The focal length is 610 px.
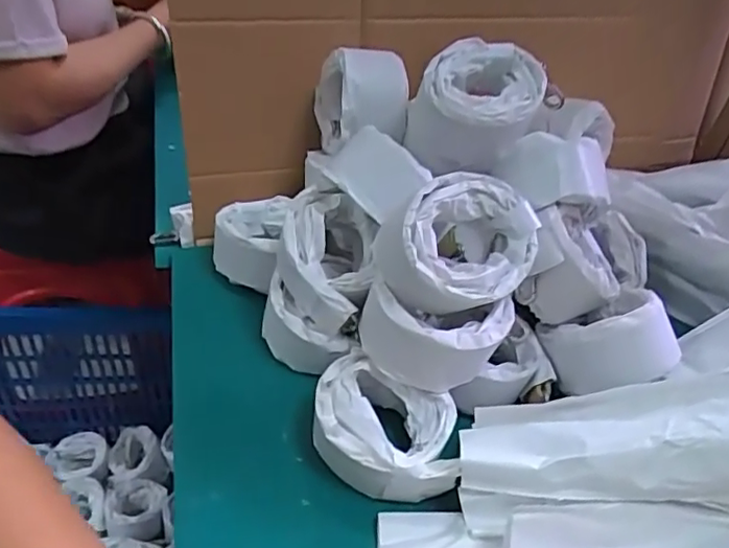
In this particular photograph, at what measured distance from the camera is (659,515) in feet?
1.167

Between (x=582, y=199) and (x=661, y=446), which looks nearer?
(x=661, y=446)

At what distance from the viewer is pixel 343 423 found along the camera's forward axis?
39.8 centimetres

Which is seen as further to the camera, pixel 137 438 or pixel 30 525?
pixel 137 438

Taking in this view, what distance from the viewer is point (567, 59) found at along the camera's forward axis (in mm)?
735

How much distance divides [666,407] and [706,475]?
4.5 cm

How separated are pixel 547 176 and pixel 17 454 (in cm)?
38.3

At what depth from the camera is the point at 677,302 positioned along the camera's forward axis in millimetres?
588

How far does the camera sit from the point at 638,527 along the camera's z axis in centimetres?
34.7

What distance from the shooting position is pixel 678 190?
0.661m

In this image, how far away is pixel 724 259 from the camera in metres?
0.544

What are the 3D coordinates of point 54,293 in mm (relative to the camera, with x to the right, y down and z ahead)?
(-506, 32, 992)

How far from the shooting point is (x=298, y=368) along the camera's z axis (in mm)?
485

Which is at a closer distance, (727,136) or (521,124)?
(521,124)

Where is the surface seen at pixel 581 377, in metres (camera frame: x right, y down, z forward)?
(0.158, 0.075, 0.442)

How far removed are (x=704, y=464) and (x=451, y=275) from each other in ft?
0.596

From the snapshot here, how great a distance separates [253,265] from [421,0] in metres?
0.292

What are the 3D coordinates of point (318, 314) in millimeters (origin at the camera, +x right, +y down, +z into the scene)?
(-34, 30, 448)

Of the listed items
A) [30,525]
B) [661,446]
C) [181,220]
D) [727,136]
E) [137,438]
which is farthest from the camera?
[137,438]

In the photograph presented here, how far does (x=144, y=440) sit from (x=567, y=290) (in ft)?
2.960

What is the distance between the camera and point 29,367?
100.8 cm

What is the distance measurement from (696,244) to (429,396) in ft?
1.016

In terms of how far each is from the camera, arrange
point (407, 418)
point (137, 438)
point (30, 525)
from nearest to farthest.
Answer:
point (30, 525), point (407, 418), point (137, 438)
